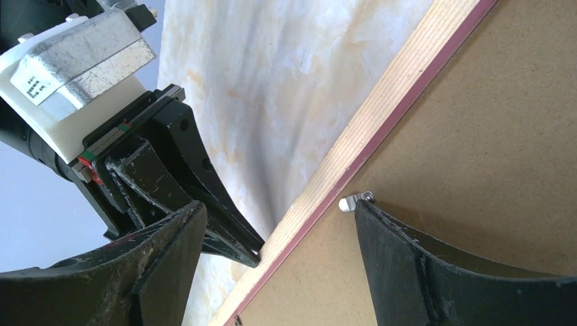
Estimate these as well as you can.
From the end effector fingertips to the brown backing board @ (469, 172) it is 0.085 m.
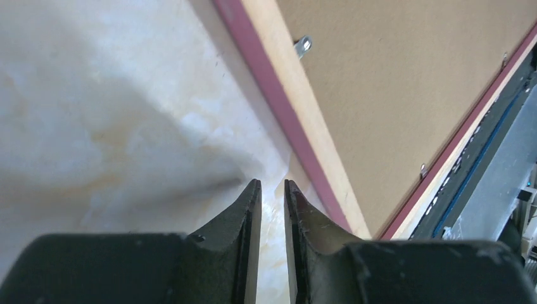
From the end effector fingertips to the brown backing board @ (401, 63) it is 0.145 m.
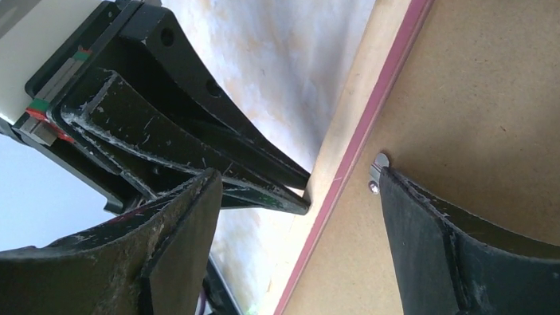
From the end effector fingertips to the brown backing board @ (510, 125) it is 0.081 m.
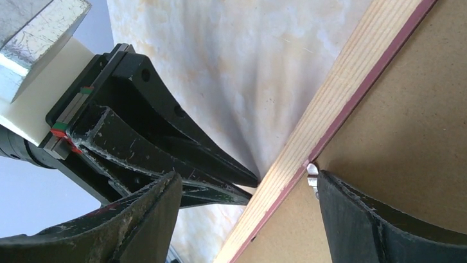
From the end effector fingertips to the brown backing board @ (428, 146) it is 0.084 m.
